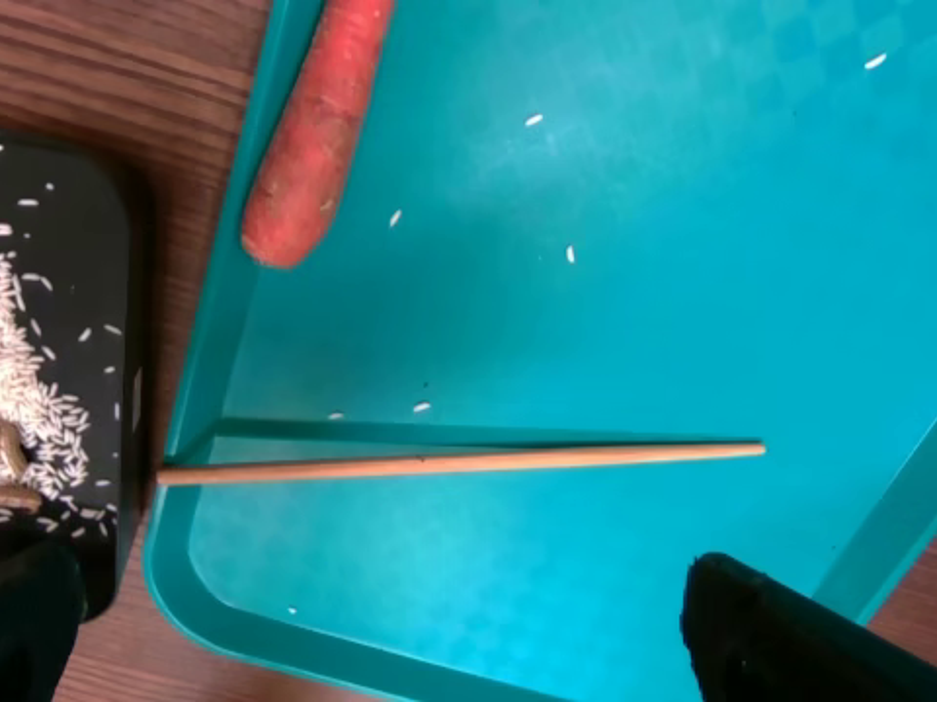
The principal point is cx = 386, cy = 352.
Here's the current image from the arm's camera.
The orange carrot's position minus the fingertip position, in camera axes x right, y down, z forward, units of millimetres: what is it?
[-26, -85, 104]
